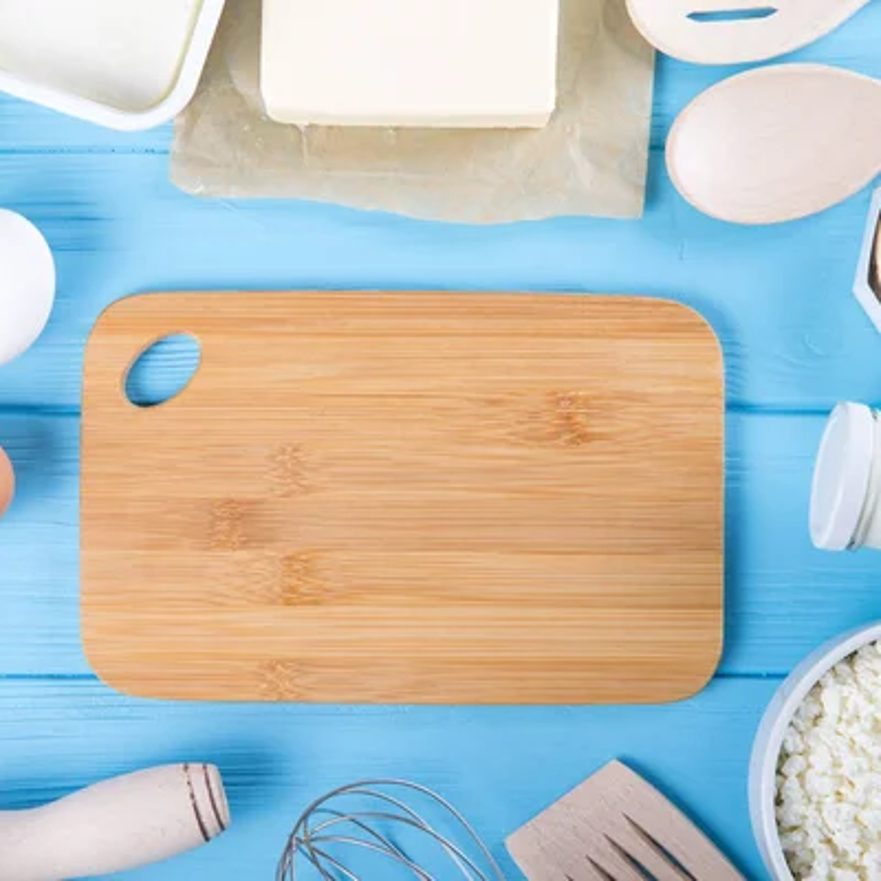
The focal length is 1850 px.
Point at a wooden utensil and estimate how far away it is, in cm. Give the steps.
Pixel: (408, 501)
Edge pixels: (82, 505), (721, 496)
Apparent size = sqrt((721 - 82)^2 + (505 - 496)^2) = 639 px
Physical size ≈ 22.6 cm
Depth = focal length * physical size / apparent size = 1850 * 22.6 / 639 = 65.4 cm
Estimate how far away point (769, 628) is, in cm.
66.2
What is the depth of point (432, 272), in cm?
66.9
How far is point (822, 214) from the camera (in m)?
0.665
